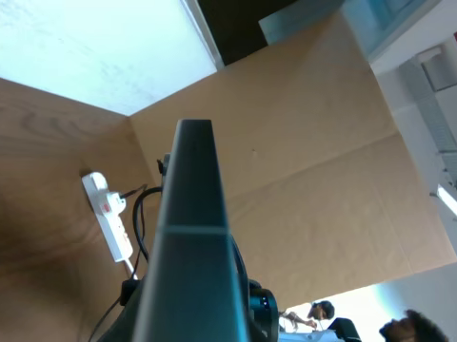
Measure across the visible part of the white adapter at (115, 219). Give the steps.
Actual span ~ 20.7 cm
Opposite edges: (96, 172), (130, 256)
Span in the image = sqrt((130 - 96)**2 + (256 - 172)**2) = 91 px
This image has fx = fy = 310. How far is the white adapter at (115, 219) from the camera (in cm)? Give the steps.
Depth = focal length * actual span / span in the image = 310 * 20.7 / 91 = 70.5 cm
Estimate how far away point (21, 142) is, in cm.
56.2
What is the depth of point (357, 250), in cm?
93.1
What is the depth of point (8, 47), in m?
0.507
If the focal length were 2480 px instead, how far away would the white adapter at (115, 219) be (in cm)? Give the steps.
Depth = focal length * actual span / span in the image = 2480 * 20.7 / 91 = 564.1 cm
